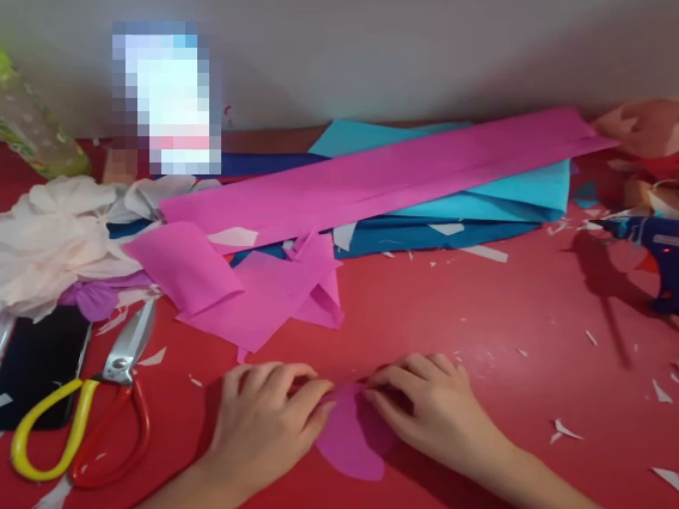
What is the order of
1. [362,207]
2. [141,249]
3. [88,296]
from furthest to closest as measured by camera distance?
[362,207] > [141,249] > [88,296]

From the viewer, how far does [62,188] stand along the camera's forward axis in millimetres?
398

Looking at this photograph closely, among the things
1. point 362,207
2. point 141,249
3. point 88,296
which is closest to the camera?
point 88,296

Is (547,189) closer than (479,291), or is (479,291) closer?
(479,291)

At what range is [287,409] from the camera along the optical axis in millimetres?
248

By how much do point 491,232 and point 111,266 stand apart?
0.405 m

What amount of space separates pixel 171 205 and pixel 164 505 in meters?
0.354

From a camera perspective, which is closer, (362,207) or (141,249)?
(141,249)

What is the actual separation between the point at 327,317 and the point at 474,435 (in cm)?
17.2

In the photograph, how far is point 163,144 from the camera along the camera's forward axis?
46.8 cm

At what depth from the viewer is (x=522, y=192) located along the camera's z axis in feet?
1.464

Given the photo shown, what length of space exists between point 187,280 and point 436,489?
0.316m

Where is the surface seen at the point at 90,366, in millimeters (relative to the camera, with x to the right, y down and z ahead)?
(-225, 133, 296)

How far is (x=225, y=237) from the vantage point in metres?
0.388

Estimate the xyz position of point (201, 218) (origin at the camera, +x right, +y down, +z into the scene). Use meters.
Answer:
(-0.149, -0.051, 0.399)

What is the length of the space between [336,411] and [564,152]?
0.431 m

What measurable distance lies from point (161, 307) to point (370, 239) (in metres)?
0.239

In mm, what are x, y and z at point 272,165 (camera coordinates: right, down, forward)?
(-78, -128, 440)

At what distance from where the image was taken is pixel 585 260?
44.0cm

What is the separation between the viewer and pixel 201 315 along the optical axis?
345 millimetres

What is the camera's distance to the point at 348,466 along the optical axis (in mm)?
269

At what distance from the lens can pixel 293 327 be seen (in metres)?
0.345

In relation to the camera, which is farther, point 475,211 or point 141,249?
point 475,211
